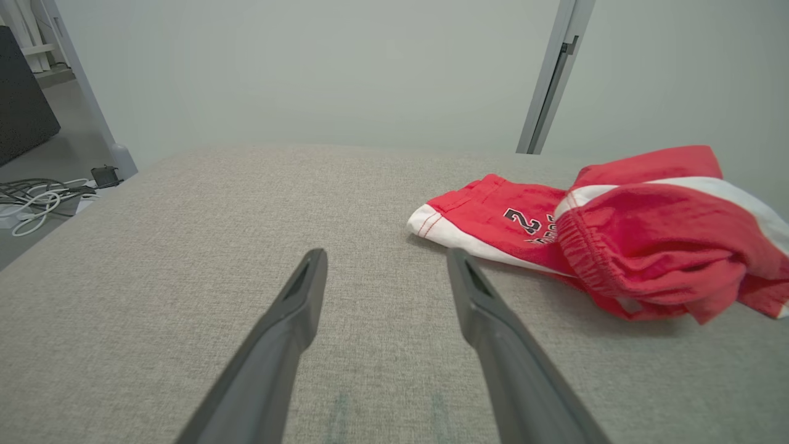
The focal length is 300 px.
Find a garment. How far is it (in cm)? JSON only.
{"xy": [653, 236], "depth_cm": 16.5}
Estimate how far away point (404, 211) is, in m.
0.278
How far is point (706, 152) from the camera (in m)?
0.206
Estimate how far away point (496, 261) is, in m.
0.228
